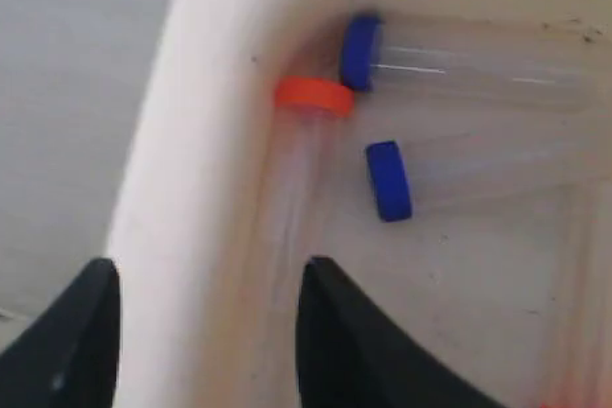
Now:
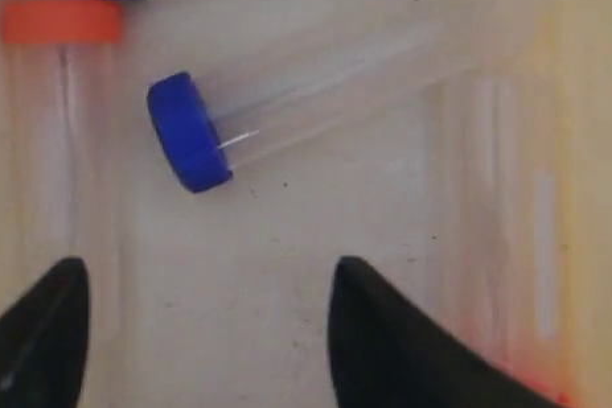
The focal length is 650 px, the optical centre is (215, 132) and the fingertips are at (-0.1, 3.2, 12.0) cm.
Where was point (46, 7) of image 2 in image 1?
[313, 83]
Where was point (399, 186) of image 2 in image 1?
[532, 255]
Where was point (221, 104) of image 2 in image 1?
[415, 166]
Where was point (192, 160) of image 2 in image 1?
[390, 196]
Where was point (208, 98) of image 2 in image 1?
[406, 160]
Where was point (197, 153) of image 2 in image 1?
[395, 193]
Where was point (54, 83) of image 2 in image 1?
[301, 133]
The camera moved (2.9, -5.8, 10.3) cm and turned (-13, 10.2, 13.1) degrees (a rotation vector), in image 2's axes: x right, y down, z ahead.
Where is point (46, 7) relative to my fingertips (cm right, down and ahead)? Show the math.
Match in image 1: (313, 83)
Lens distortion: small
Corrected for the turn = (313, 83) rotated by (13, -10.2, -13.1) degrees = (167, -77)
Parallax in x = 167 - 46 = 121 px
Pixels from centre = 167 - 215 = -48 px
Depth = (focal length * move right - pixels from centre * move ahead) / parallax = (650 * 2.9 - (-48) * 10.3) / 121 = (1885 - (-494.4)) / 121 = 2379.4 / 121 = 19.7 cm
Right of the camera = (x - centre x) * depth / focal length = (46 - 215) * 19.7 / 650 = -5.1 cm
Down from the camera = (y - centre y) * depth / focal length = (7 - 132) * 19.7 / 650 = -3.8 cm
From the fingertips = (right, down, depth) - fingertips = (-5.1, -3.8, 19.7) - (-0.1, 3.2, 12.0) = (-5.0, -7.0, 7.7) cm
Would the fingertips close on that exact spot? no
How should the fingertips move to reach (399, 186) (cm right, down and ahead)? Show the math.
Match in image 1: (532, 255)
Lens distortion: small
Corrected for the turn = (532, 255) rotated by (13, -10.2, -13.1) degrees = (400, 47)
Parallax in y = 47 - 186 = -139 px
Pixels from centre = 47 - 132 = -85 px
Depth = (focal length * move down - pixels from centre * move ahead) / parallax = (650 * (-5.8) - (-85) * 10.3) / (-139) = (-3770 - (-875.5)) / (-139) = -2894.5 / (-139) = 20.8 cm
Right of the camera = (x - centre x) * depth / focal length = (399 - 215) * 20.8 / 650 = 5.9 cm
Down from the camera = (y - centre y) * depth / focal length = (186 - 132) * 20.8 / 650 = 1.7 cm
From the fingertips = (right, down, depth) - fingertips = (5.9, 1.7, 20.8) - (-0.1, 3.2, 12.0) = (6.0, -1.5, 8.8) cm
Would the fingertips close on that exact spot? no
